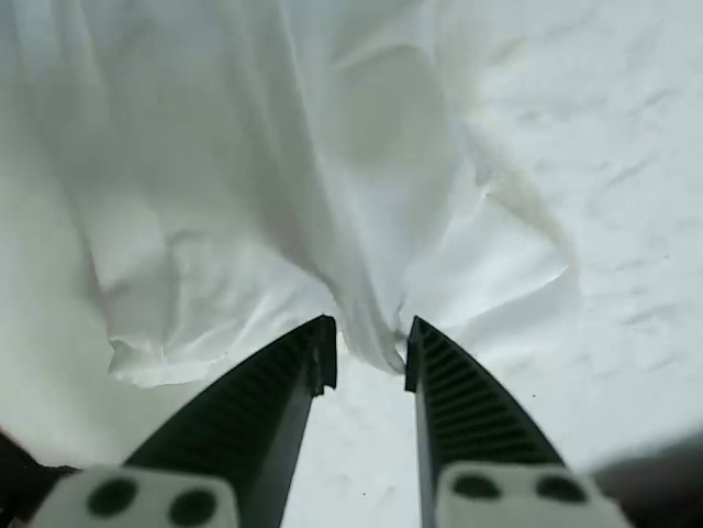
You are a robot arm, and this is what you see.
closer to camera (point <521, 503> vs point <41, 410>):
point <521, 503>
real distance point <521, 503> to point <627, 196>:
13 cm
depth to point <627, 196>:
17 cm
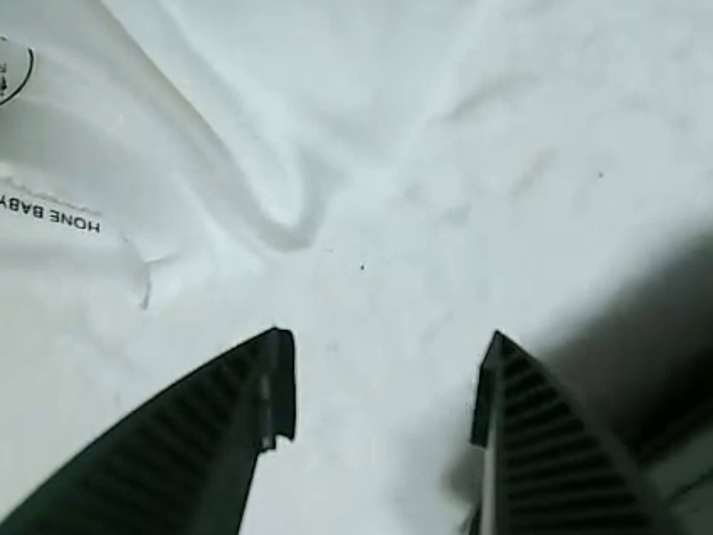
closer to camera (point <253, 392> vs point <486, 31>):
point <253, 392>
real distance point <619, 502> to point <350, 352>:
14 cm
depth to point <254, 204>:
21 cm
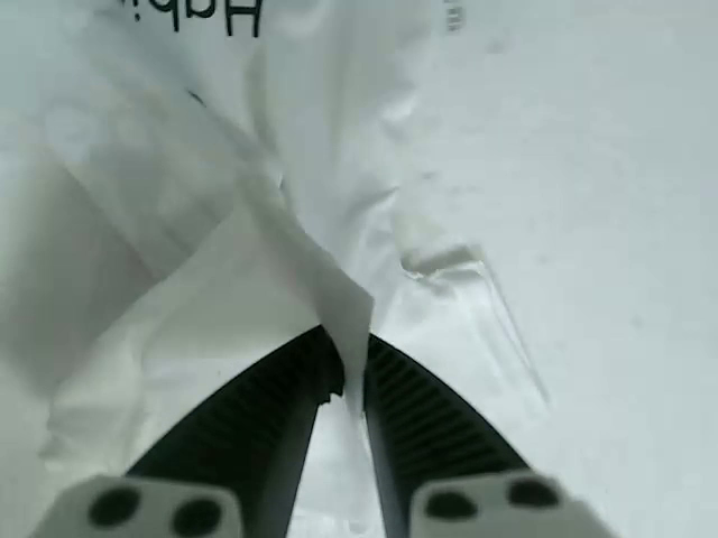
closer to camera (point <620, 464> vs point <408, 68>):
point <408, 68>
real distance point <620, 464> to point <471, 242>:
18 cm
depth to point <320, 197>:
23 cm
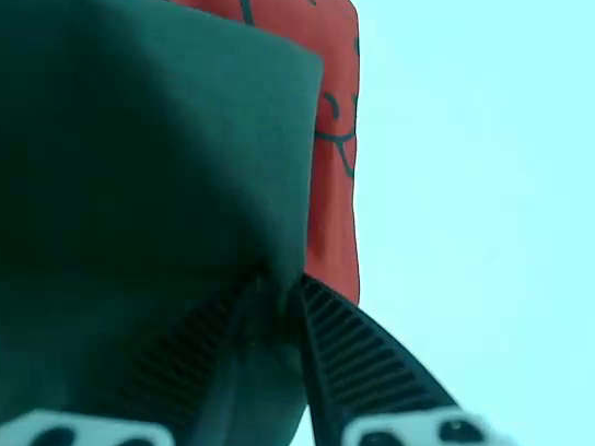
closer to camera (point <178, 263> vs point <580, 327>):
point <178, 263>
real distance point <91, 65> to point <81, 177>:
3 cm
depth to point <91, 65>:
14 cm
